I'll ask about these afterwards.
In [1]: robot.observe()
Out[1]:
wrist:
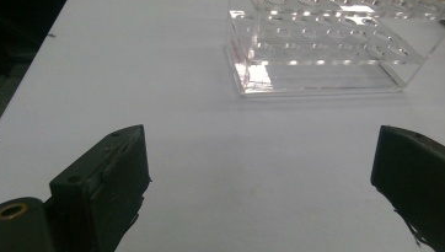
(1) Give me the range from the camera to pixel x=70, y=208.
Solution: 6.2 cm
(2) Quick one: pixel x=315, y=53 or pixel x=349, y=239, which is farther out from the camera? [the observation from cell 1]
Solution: Pixel x=315, y=53
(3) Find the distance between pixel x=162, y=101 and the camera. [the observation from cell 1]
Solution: 20.1 cm
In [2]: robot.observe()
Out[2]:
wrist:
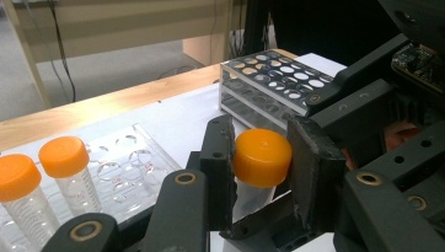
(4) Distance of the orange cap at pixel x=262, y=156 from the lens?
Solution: 9.3 cm
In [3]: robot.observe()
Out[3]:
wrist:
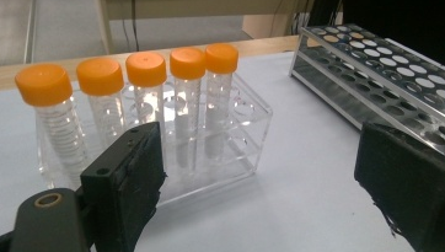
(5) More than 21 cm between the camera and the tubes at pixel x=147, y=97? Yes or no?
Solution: No
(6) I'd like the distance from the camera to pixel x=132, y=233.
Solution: 7.1 cm
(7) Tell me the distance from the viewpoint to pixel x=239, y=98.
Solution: 21.7 cm
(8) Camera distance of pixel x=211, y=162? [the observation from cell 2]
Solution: 7.7 cm
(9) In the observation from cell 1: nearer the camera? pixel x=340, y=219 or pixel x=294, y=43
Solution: Pixel x=340, y=219
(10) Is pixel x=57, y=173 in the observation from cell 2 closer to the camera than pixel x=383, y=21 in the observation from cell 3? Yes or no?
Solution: Yes
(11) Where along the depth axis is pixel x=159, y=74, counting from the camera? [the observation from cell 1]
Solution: 22.3 cm
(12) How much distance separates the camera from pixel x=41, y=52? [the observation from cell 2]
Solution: 130.2 cm
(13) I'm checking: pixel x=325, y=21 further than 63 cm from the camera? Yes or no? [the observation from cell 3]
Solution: Yes
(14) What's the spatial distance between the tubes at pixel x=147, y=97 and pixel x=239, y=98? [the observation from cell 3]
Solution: 8.6 cm
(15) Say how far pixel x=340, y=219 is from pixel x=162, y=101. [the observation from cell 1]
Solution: 14.3 cm
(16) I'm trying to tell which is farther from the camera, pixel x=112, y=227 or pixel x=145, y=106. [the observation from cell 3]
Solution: Pixel x=145, y=106
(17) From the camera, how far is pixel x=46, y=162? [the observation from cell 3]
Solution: 14.9 cm
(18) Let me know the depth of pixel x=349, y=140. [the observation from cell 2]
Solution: 11.6 cm
